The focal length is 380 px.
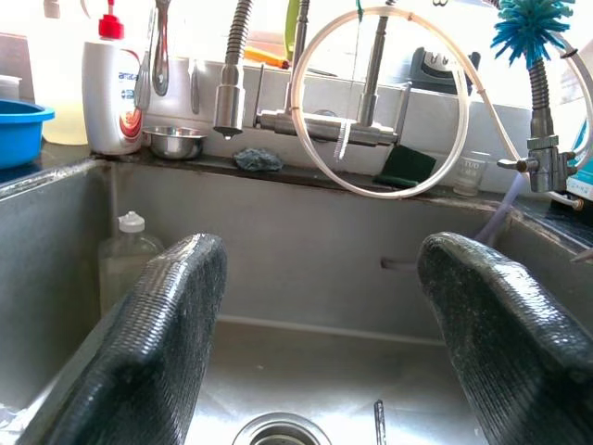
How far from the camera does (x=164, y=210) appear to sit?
50.4 cm

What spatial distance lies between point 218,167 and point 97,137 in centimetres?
15.0

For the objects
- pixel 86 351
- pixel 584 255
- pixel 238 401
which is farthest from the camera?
pixel 238 401

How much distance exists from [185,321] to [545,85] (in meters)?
0.392

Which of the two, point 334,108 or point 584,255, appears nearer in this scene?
point 584,255

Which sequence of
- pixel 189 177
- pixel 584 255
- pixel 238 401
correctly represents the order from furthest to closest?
pixel 189 177 > pixel 238 401 > pixel 584 255

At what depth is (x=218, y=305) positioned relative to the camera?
0.316 feet

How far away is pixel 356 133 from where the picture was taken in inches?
18.68

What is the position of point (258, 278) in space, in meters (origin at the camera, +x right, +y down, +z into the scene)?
(-0.060, 0.079, 0.533)

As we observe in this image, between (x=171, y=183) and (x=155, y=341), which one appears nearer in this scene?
(x=155, y=341)

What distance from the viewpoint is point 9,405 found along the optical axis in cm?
35.0

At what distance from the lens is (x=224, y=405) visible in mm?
420

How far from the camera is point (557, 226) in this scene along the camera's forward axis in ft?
1.356

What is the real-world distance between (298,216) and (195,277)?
42.9 centimetres

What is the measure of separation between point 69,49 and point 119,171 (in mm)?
157

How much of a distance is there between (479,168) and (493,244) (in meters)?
0.105

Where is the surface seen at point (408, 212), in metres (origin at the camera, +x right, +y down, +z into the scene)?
(0.146, -0.015, 0.500)

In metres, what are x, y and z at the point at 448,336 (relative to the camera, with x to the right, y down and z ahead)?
(0.035, 0.027, 0.087)

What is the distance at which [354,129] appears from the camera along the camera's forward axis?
474 mm

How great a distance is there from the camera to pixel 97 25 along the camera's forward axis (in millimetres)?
441

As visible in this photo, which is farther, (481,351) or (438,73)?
(438,73)

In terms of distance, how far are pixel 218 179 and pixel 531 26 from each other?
0.370 m

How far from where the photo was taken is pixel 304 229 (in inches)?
20.02
